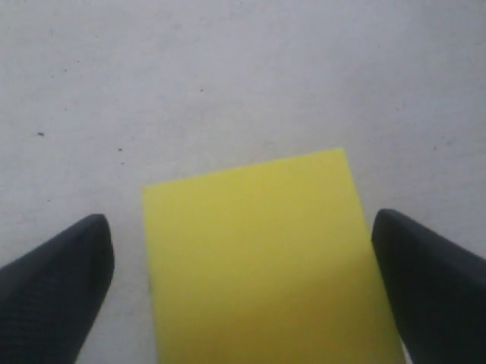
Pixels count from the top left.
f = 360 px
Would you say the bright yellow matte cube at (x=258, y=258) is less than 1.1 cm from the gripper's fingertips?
No.
